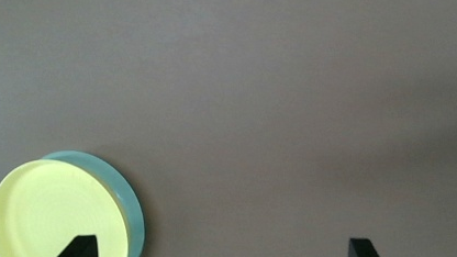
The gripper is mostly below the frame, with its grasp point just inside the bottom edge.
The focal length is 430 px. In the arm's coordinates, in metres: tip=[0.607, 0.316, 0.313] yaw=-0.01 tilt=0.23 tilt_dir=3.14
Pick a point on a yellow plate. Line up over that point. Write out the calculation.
Yellow plate: pixel (47, 202)
Spot straight below the gripper: (308, 116)
Error right in the image ≈ -0.319 m
Error up in the image ≈ -0.113 m
Image right, in the arm's axes = (cos(yaw), sin(yaw)) = (cos(-0.01), sin(-0.01)) = (1.000, -0.010)
Image up, in the arm's axes = (-sin(yaw), cos(yaw)) = (0.010, 1.000)
Move = error right · image right + error up · image up = -0.319 · (1.000, -0.010) + (-0.113) · (0.010, 1.000) = (-0.320, -0.110) m
Target = tip + move = (0.607, 0.316) + (-0.320, -0.110) = (0.287, 0.206) m
Distance to move = √((-0.320)² + (-0.110)²) = 0.338 m
Lined up to begin with (within 0.02 m)? 0.338 ≥ 0.02, so no
